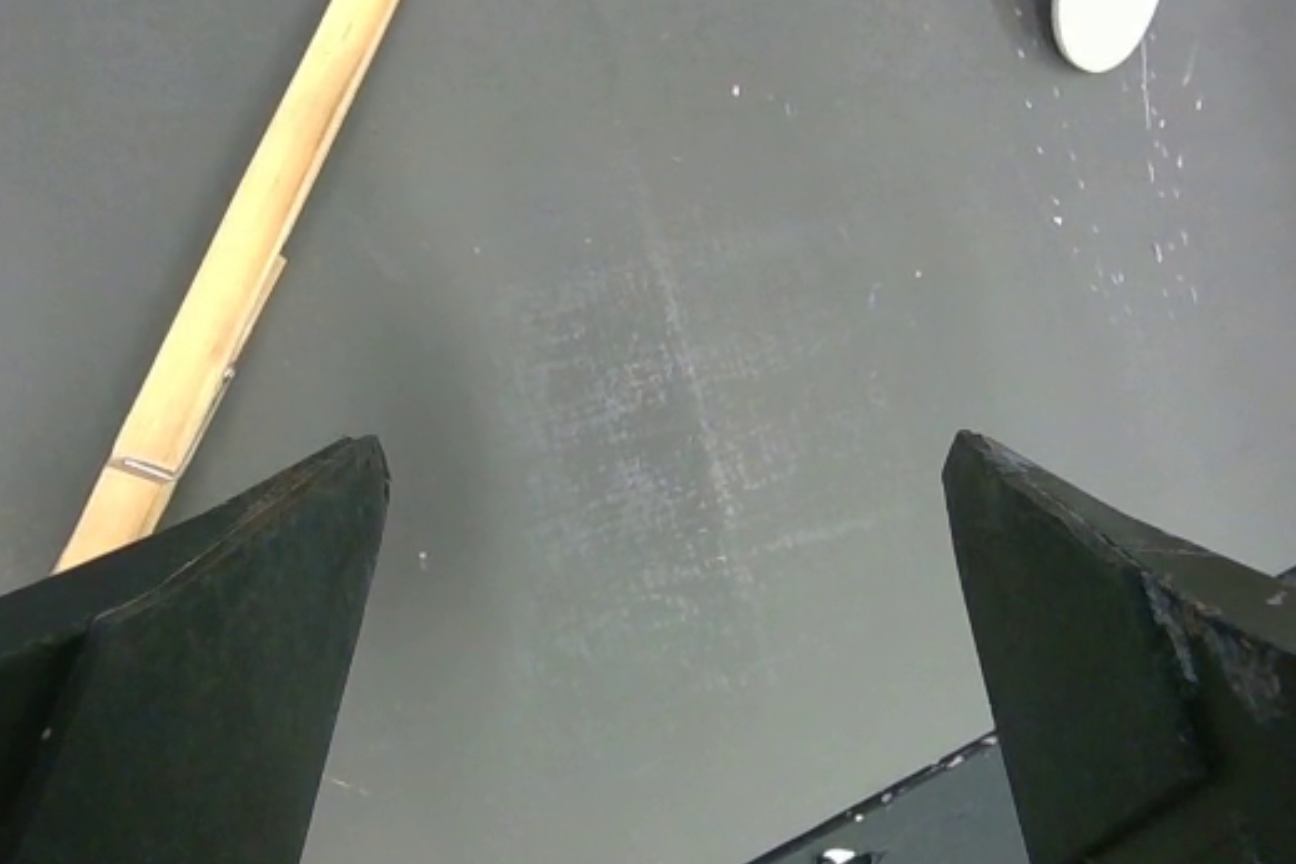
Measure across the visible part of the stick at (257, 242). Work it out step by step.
Real size ≈ 1.3 cm
Opposite edges: (221, 225), (284, 255)
Apparent size = √((284 − 221)² + (255 − 225)²) = 70 px
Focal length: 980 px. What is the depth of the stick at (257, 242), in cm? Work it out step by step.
Depth = focal length × real size / apparent size = 980 × 1.3 / 70 = 18.2 cm
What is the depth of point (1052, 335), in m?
0.293
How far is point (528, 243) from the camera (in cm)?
23.6
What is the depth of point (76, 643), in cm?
7.4
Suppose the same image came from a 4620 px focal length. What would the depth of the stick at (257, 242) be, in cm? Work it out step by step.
Depth = focal length × real size / apparent size = 4620 × 1.3 / 70 = 85.8 cm
